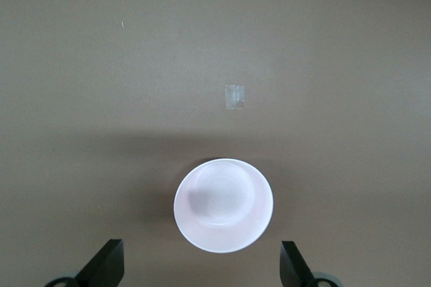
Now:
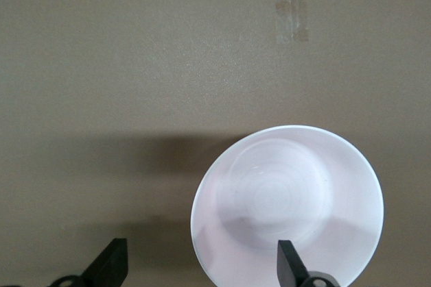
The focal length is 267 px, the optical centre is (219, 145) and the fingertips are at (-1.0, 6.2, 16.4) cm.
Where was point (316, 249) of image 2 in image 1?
[243, 224]
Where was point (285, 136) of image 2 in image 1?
[229, 161]
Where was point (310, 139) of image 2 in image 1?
[243, 166]
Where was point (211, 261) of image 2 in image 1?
[184, 225]
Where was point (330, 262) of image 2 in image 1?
[247, 231]
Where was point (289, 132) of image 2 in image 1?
[231, 161]
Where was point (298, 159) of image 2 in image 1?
[237, 173]
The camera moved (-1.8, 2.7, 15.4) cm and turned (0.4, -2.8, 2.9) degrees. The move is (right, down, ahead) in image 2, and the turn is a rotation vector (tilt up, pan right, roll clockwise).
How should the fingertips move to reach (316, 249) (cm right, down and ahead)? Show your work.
Same point in image 1: (243, 224)
Lens distortion: small
Without the rotation = (243, 224) rotated by (-0.4, 2.8, -2.9) degrees = (260, 225)
Disparity in x = 260 - 316 = -56 px
Pixels from centre = 260 - 219 = 41 px
Depth = (focal length * move right - pixels from centre * move ahead) / disparity = (267 * (-1.8) - 41 * 15.4) / (-56) = (-480.6 - 631.4) / (-56) = -1112 / (-56) = 19.9 cm
Right of the camera = (x - centre x) * depth / focal length = (316 - 219) * 19.9 / 267 = 7.2 cm
Down from the camera = (y - centre y) * depth / focal length = (249 - 145) * 19.9 / 267 = 7.8 cm
From the fingertips = (right, down, depth) - fingertips = (7.2, 7.8, 19.9) - (-1.0, 6.2, 16.4) = (8.2, 1.6, 3.5) cm
If I closed now, would that point be between the fingertips? no
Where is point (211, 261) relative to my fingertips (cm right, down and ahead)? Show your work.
Same point in image 1: (184, 225)
Lens distortion: small
Without the rotation = (184, 225) rotated by (-0.4, 2.8, -2.9) degrees = (201, 228)
Disparity in y = 228 - 261 = -33 px
Pixels from centre = 228 - 145 = 83 px
Depth = (focal length * move down - pixels from centre * move ahead) / disparity = (267 * 2.7 - 83 * 15.4) / (-33) = (720.9 - 1278.2) / (-33) = -557.3 / (-33) = 16.9 cm
Right of the camera = (x - centre x) * depth / focal length = (211 - 219) * 16.9 / 267 = -0.5 cm
Down from the camera = (y - centre y) * depth / focal length = (261 - 145) * 16.9 / 267 = 7.3 cm
From the fingertips = (right, down, depth) - fingertips = (-0.5, 7.3, 16.9) - (-1.0, 6.2, 16.4) = (0.5, 1.1, 0.5) cm
If I closed now, would that point be between the fingertips? maybe
